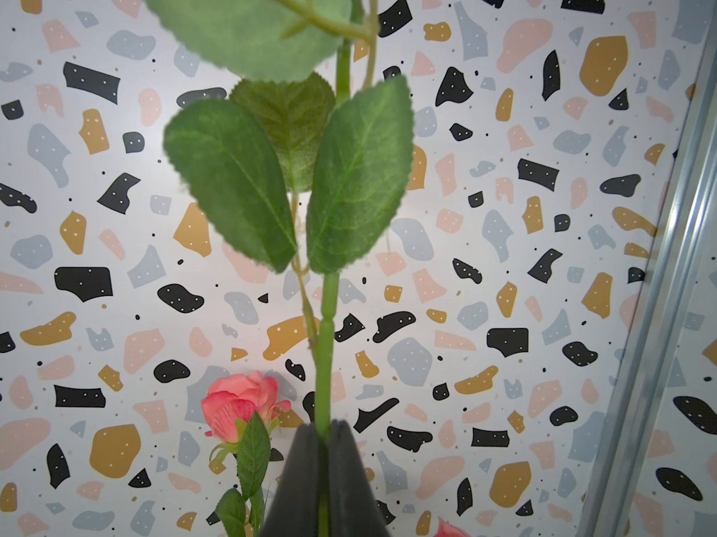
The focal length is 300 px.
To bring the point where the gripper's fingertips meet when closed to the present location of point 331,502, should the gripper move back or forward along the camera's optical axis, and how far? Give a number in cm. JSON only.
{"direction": "back", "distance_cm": 2.9}

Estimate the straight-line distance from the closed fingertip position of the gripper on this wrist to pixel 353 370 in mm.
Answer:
286

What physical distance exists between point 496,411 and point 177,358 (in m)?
0.403

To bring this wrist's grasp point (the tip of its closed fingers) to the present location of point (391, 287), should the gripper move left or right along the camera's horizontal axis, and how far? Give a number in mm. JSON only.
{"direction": "right", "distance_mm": 48}

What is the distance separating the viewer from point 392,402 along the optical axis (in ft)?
1.272

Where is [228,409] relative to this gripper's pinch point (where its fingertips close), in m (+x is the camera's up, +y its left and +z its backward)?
(-0.064, 0.102, -0.155)

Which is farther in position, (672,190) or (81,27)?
(672,190)

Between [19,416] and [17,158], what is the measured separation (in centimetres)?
26.3

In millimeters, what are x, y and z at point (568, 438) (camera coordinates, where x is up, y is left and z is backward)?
(-213, -278, -442)

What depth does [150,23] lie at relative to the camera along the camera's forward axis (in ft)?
0.931

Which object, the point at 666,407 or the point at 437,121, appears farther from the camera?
the point at 666,407

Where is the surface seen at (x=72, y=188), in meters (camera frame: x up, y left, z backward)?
(0.078, 0.300, -0.283)

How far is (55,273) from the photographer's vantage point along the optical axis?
0.287 metres

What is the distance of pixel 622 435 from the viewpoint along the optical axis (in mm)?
435

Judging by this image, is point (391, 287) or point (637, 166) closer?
point (391, 287)

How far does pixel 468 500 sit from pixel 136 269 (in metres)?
0.500

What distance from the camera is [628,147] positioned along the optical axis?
40.6 centimetres

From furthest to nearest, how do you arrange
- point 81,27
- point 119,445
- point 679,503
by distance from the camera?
point 679,503
point 119,445
point 81,27

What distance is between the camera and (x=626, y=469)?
43.1cm

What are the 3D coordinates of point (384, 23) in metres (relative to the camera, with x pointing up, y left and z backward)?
(0.249, -0.026, -0.333)

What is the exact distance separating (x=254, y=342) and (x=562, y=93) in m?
0.452

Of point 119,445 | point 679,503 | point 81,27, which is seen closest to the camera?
point 81,27

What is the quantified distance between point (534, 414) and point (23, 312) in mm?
621

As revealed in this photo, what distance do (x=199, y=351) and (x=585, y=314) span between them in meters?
0.482

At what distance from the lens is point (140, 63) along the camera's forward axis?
0.286 m

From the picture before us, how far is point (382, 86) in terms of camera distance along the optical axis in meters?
0.066

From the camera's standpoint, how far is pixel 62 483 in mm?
313
